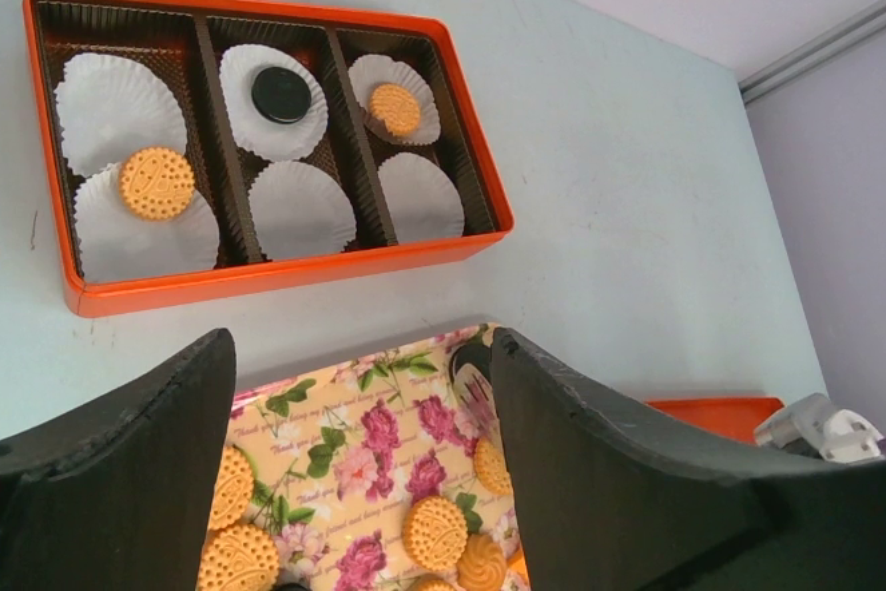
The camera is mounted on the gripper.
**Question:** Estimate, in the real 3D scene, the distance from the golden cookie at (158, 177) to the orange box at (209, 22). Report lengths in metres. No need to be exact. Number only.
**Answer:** 0.12

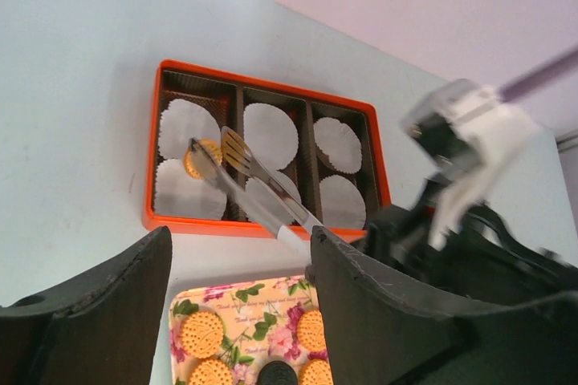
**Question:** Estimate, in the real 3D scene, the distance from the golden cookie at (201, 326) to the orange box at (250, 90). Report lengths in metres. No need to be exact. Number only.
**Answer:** 0.30

